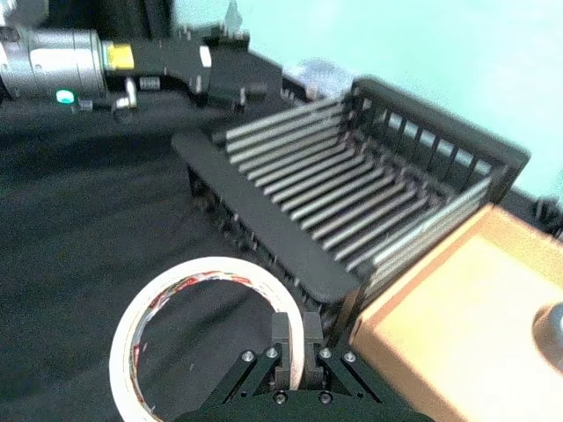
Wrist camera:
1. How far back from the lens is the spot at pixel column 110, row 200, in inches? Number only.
15.1
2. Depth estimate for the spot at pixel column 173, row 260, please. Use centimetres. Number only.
32.5
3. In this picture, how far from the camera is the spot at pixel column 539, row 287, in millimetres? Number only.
320
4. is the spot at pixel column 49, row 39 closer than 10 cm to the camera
No
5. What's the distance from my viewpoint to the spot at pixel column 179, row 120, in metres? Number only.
0.518
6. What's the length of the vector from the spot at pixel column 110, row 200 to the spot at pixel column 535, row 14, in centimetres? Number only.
48.6
